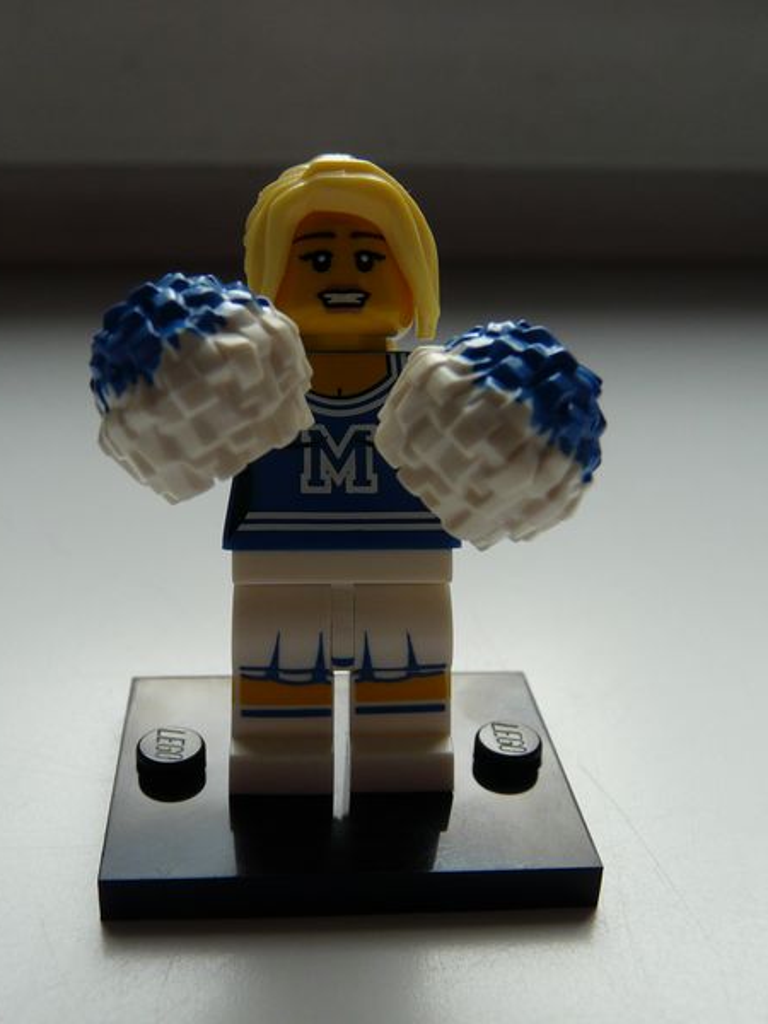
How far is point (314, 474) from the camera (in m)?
0.06
